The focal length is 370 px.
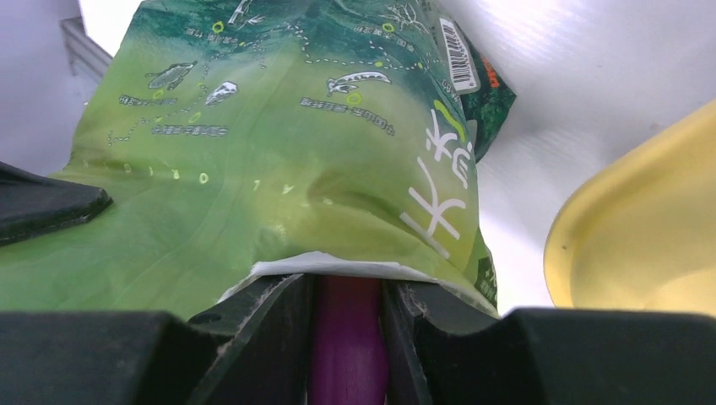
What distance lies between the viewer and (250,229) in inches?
4.14

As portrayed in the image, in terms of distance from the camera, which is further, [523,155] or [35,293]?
[523,155]

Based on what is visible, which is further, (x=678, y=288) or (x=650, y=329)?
(x=678, y=288)

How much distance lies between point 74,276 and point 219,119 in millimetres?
66

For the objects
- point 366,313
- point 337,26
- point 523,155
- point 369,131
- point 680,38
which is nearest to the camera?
point 366,313

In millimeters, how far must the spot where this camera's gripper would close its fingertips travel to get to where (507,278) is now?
198

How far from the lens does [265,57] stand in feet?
0.46

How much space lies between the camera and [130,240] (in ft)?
0.38

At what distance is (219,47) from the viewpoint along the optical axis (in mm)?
159

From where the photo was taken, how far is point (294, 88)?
12.9cm

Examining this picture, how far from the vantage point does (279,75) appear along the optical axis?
133 millimetres

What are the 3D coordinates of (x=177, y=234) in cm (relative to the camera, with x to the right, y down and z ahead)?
(-5.7, 1.1, 11.6)

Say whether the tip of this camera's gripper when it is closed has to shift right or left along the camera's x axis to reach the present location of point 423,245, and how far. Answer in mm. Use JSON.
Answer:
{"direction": "right", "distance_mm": 22}

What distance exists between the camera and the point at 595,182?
15.3cm

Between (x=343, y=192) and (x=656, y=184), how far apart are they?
0.12m

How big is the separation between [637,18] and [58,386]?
24.0 cm

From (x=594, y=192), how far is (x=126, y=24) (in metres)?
0.53

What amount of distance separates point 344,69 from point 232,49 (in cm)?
5.5

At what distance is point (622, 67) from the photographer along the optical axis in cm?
18.7

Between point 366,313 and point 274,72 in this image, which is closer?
point 366,313

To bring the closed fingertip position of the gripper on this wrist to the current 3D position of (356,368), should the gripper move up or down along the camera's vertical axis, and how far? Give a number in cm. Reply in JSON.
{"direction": "down", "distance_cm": 2.3}

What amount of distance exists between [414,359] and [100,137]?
0.16m

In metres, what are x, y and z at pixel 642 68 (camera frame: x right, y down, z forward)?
(0.146, -0.067, 0.182)

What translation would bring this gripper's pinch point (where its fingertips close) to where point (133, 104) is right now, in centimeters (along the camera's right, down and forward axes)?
(-9.5, -6.1, 0.9)

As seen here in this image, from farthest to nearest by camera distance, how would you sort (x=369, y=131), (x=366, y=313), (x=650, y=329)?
(x=369, y=131)
(x=366, y=313)
(x=650, y=329)

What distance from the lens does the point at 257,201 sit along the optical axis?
0.11 meters

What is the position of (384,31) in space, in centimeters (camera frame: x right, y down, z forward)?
(1.2, -7.0, 15.1)
